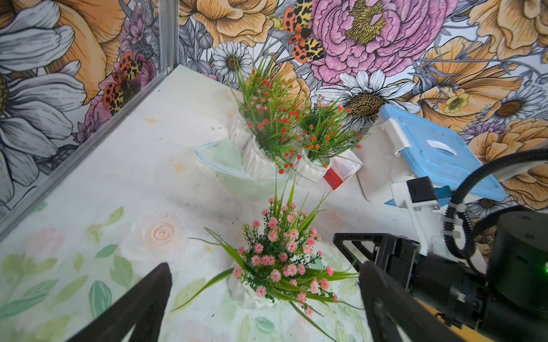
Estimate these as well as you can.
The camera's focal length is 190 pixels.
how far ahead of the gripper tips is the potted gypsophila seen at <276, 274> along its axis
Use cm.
~7.1 cm

